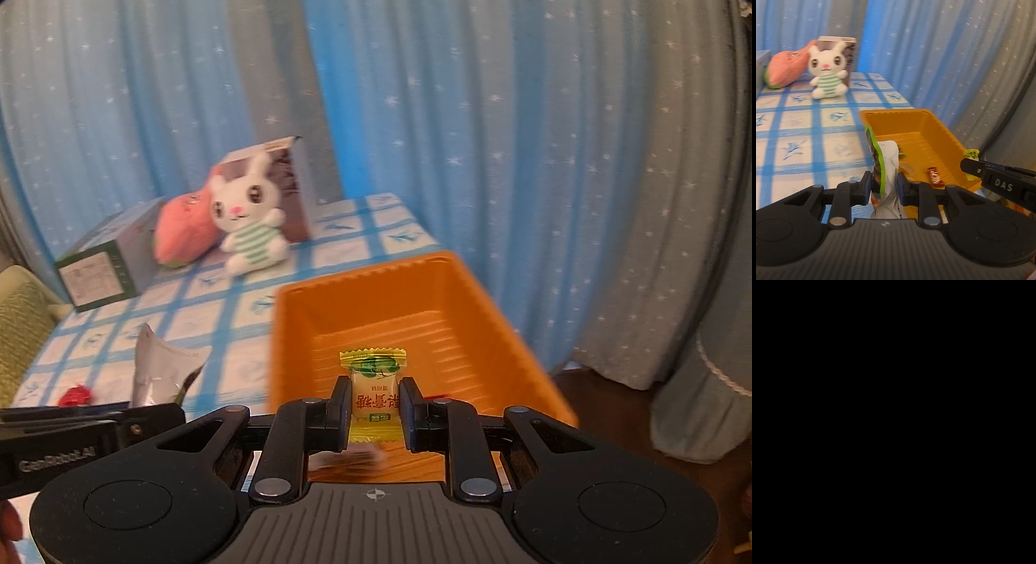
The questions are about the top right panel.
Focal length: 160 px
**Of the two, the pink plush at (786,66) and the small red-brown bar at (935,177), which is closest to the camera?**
the small red-brown bar

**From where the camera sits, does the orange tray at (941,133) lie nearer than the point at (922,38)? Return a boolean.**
true

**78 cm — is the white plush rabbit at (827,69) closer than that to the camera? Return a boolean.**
true

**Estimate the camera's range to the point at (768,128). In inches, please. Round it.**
around 12 in

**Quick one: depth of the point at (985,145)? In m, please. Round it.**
around 1.18 m

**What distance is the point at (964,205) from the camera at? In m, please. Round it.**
around 0.07 m

